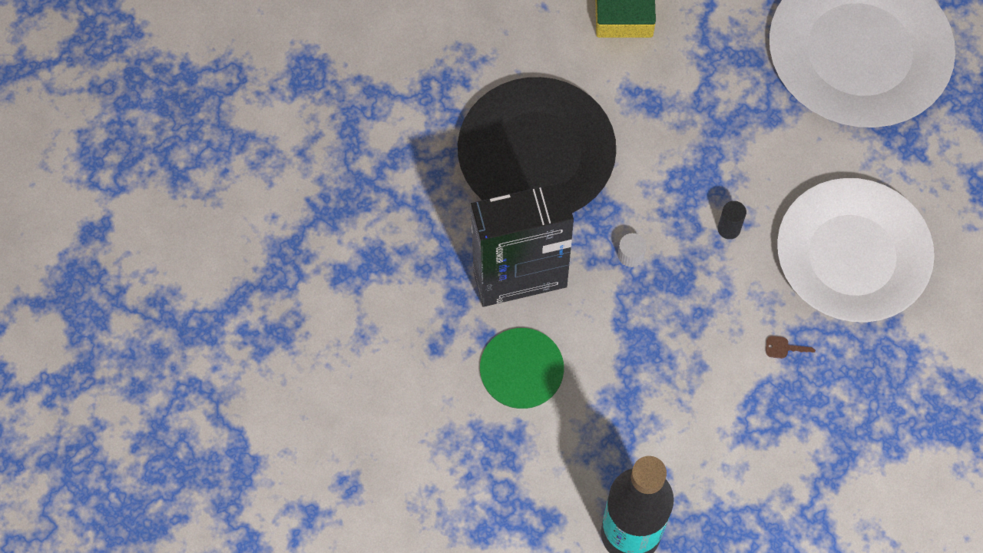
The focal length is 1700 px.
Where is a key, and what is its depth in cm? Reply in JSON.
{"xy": [782, 347], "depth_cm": 176.4}
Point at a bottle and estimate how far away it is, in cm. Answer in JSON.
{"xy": [637, 508], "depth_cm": 153.2}
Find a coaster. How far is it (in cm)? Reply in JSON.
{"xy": [521, 368], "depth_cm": 175.6}
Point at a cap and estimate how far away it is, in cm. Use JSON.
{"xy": [631, 250], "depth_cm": 178.0}
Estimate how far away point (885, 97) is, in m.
1.867
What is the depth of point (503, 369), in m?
1.756
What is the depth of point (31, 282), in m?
1.799
